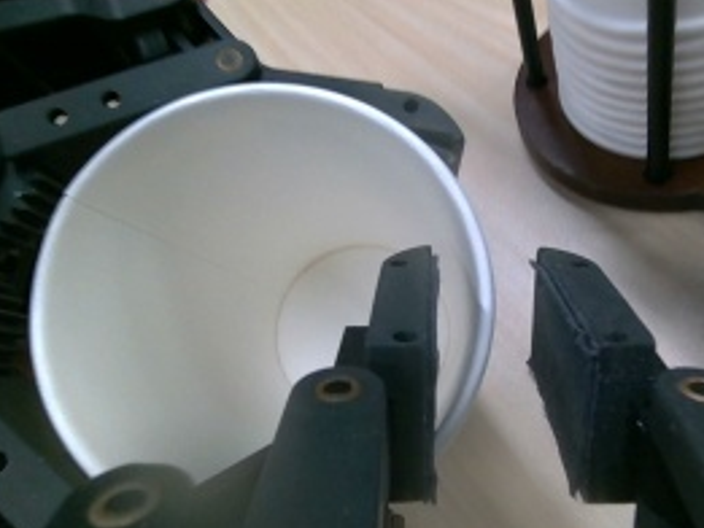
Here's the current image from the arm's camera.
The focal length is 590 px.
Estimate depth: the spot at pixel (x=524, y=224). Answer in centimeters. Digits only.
20.1

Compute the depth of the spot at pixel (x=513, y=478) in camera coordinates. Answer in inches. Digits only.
6.3

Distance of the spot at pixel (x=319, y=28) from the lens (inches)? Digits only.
12.0

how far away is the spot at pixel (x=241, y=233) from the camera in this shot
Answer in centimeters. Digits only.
13.5

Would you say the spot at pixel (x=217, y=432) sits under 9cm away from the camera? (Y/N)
N

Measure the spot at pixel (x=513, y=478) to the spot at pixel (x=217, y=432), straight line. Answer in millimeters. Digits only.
88

